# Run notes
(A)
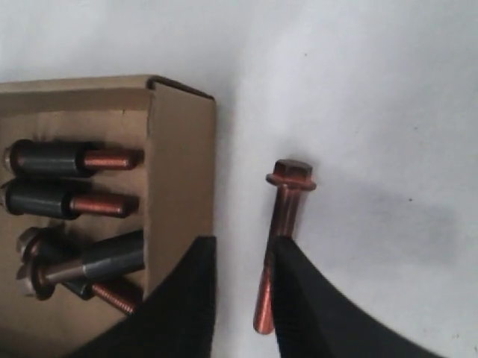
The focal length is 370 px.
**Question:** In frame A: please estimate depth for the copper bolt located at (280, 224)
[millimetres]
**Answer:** 155 mm

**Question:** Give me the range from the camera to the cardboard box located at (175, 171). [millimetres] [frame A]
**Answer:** 144 mm

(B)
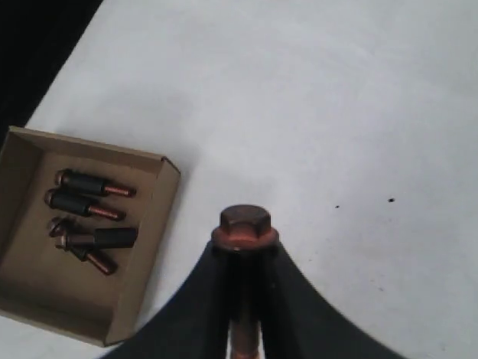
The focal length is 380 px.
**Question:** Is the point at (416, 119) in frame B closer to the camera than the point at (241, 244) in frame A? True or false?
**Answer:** False

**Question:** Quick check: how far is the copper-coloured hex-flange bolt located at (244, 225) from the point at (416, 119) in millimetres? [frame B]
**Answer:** 283 mm

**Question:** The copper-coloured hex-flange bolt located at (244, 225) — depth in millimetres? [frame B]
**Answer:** 101 mm

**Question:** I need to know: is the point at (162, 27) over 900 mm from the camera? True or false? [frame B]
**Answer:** False

